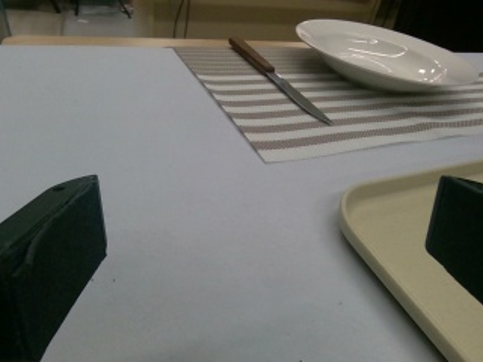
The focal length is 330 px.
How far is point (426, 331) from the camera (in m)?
0.136
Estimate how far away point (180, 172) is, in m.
0.209
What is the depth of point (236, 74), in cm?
34.8
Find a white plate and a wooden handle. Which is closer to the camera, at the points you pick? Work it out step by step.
White plate: pixel (381, 58), depth ≈ 44.5 cm
Wooden handle: pixel (240, 47), depth ≈ 39.9 cm
Comparison: 39.9 < 44.5
Answer: wooden handle
